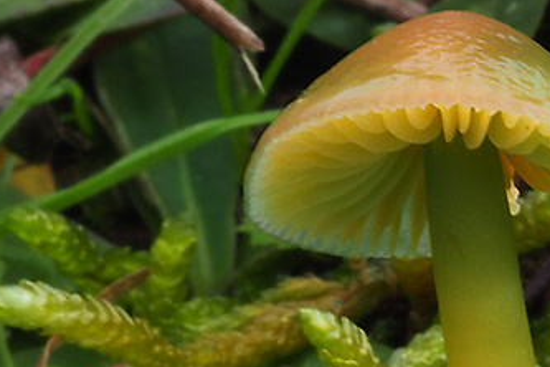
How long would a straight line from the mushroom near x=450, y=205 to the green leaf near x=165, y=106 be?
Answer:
approximately 2.0 inches
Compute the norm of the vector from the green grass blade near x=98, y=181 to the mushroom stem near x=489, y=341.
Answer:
approximately 1.4 inches
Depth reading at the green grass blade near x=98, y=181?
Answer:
approximately 4.4 inches
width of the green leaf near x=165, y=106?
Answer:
approximately 0.3 inches
